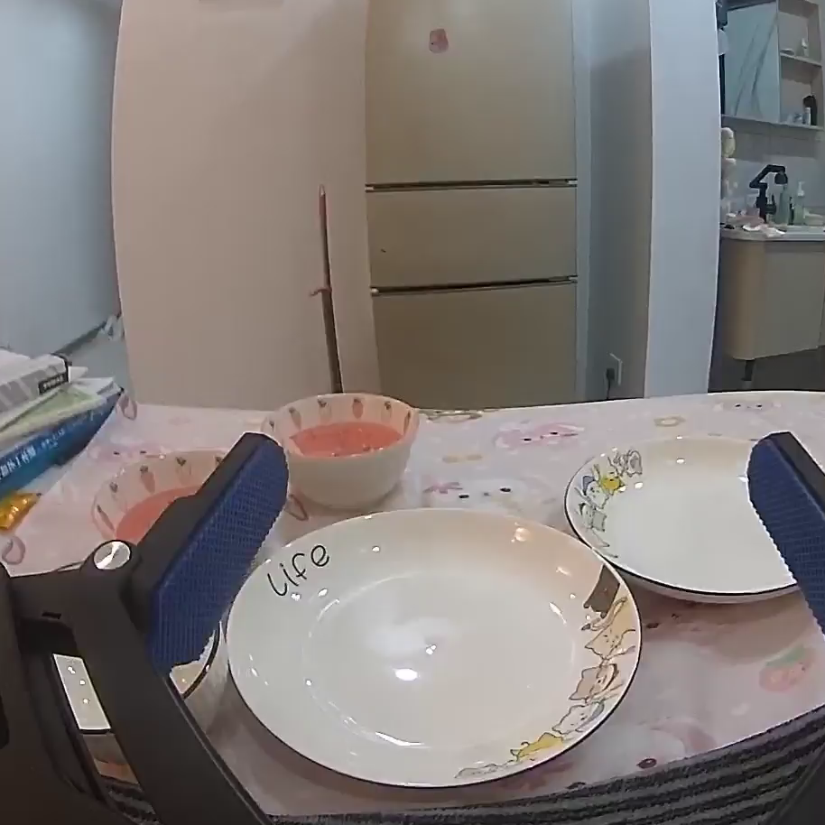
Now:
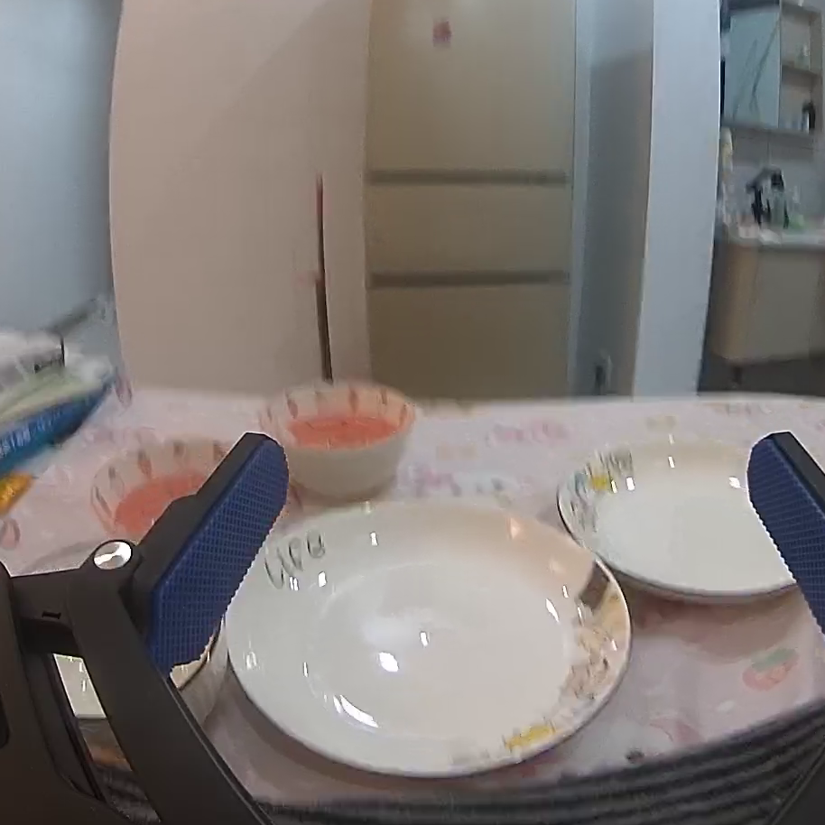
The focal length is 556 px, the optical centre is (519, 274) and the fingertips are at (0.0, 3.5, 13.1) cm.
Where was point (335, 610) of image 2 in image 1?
[337, 619]
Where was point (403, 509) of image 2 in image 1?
[407, 516]
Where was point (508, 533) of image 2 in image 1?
[513, 539]
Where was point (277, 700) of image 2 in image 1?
[280, 713]
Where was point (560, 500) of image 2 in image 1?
[568, 504]
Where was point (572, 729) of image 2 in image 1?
[580, 737]
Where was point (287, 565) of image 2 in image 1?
[290, 575]
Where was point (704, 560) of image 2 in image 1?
[715, 559]
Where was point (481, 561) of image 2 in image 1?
[487, 568]
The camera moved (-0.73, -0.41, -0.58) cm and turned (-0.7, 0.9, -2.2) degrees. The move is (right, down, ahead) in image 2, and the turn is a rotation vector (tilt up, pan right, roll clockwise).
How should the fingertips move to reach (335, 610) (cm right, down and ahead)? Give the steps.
Same point in image 1: (337, 619)
Lens distortion: too large to triangulate
Depth by eye ≈ 25.8 cm
Right of the camera ≈ -10.3 cm
Down from the camera ≈ 18.8 cm
From the fingertips = (right, down, depth) - fingertips = (-10.3, 18.8, 25.8) - (0.0, 3.5, 13.1) = (-10.3, 15.3, 12.7) cm
Between the fingers? no
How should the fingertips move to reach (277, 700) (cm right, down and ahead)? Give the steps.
Same point in image 1: (280, 713)
Lens distortion: too large to triangulate
Depth by eye ≈ 18.4 cm
Right of the camera ≈ -11.3 cm
Down from the camera ≈ 19.9 cm
From the fingertips = (right, down, depth) - fingertips = (-11.3, 19.9, 18.4) - (0.0, 3.5, 13.1) = (-11.3, 16.4, 5.3) cm
Between the fingers? no
